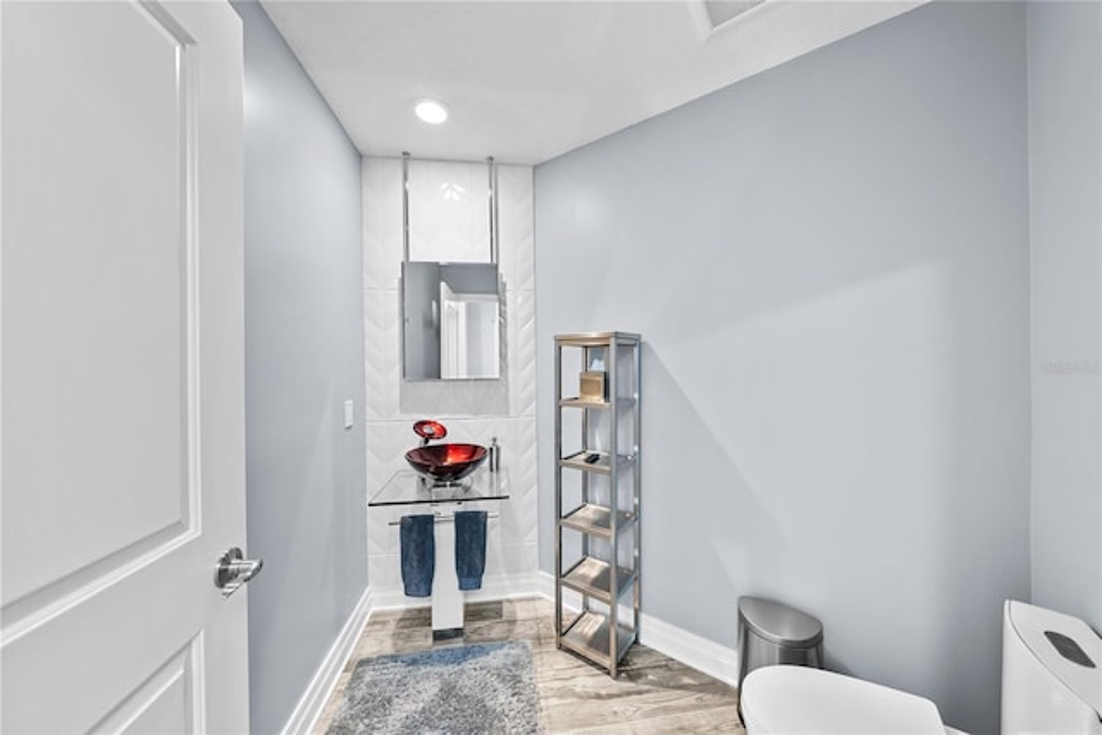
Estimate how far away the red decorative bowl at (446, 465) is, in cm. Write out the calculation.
Endpoints: (405, 459), (486, 459)
Physical size ≈ 37.9 cm
Apparent size = 486 − 405 = 81 px
Focal length ≈ 420 px
Distance from the camera = focal length × physical size / apparent size = 420 × 37.9 / 81 = 196.5 cm
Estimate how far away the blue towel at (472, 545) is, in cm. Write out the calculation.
Endpoints: (471, 510), (471, 590)
Physical size ≈ 40.4 cm
Apparent size = 590 − 510 = 80 px
Distance from the camera = focal length × physical size / apparent size = 420 × 40.4 / 80 = 212.1 cm
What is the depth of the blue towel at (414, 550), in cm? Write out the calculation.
Endpoints: (417, 514), (417, 597)
Physical size ≈ 40.1 cm
Apparent size = 597 − 514 = 83 px
Distance from the camera = focal length × physical size / apparent size = 420 × 40.1 / 83 = 202.9 cm
